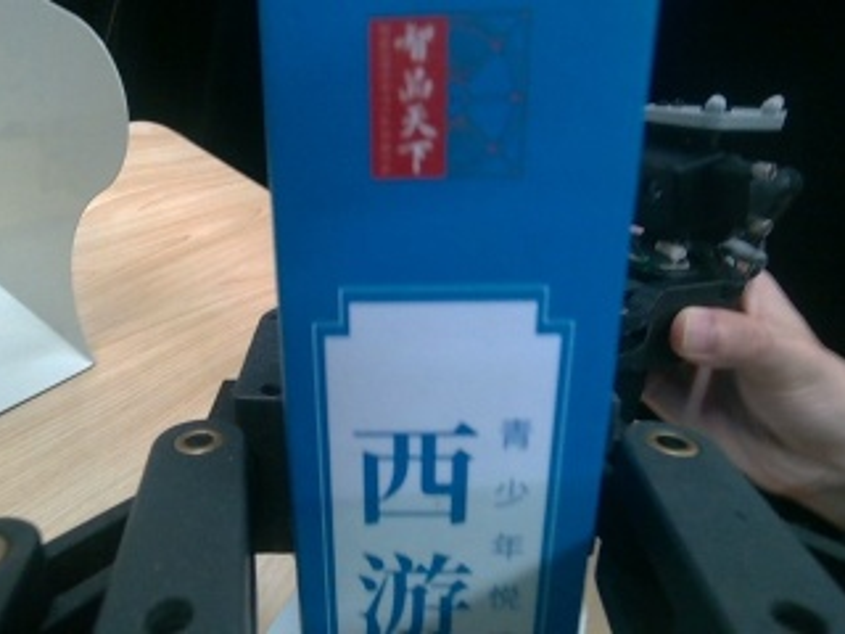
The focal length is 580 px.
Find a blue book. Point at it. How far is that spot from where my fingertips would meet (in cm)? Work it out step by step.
Where the fingertips would meet: pixel (387, 355), depth ≈ 11.4 cm
Blue book: pixel (455, 106), depth ≈ 5.2 cm
Forward = object depth − fingertip depth = 5.2 − 11.4 = -6.2 cm
Right of the fingertips ≈ 0.1 cm
Down from the fingertips ≈ -2.7 cm
Straight-line distance = √(forward² + right² + down²) = √((-6.2)² + 0.1² + (-2.7)²) = 6.8 cm
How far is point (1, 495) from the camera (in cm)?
24.8
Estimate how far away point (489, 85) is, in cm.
5.1
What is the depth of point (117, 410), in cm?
30.5
